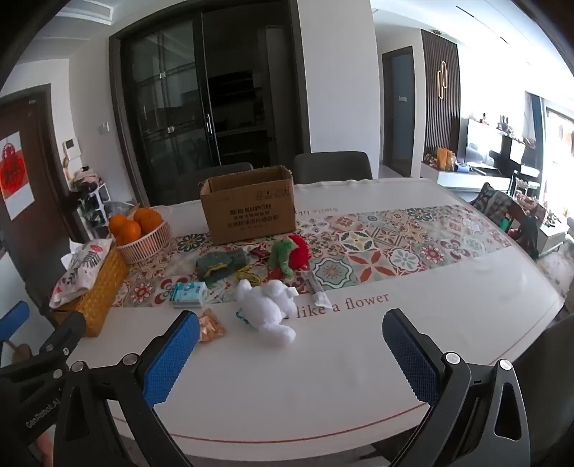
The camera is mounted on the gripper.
(1) Camera-to-white plush toy at column 267, row 310 range (inches)? Leave out the unit.
Solution: 13.5
(2) Of the dark green knitted cloth at column 220, row 266 and the point at column 318, row 292, which is a longer way from the camera?
Solution: dark green knitted cloth
(3) Checking: how far is the point at column 250, row 206 from the dark green knitted cloth at column 220, row 266 (inches)? Leave out the unit.
Solution: 6.5
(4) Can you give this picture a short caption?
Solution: Assorted items on a white table
(5) I want to know how far the point at column 434, row 328 is from the camera. In inches, please. Leave out the unit.
Solution: 12.6
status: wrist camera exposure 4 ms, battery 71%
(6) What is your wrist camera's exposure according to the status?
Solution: 4 ms
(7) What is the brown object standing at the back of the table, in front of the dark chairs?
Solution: a cardboard box
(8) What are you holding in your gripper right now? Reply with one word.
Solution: nothing
